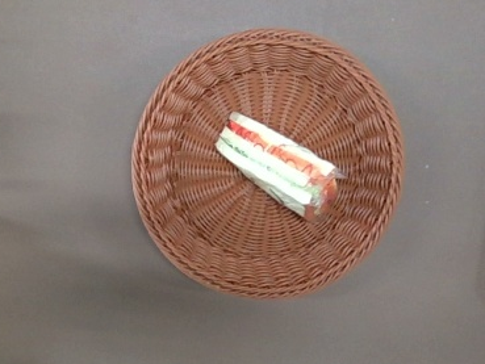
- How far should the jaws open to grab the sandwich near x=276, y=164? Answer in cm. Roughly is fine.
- 6 centimetres.
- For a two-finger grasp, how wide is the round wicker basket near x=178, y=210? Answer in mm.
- 293 millimetres.
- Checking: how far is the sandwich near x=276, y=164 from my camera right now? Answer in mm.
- 510 millimetres.
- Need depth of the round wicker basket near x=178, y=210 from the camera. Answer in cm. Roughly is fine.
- 60 centimetres.
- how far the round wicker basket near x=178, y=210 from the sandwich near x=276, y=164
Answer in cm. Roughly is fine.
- 15 centimetres.
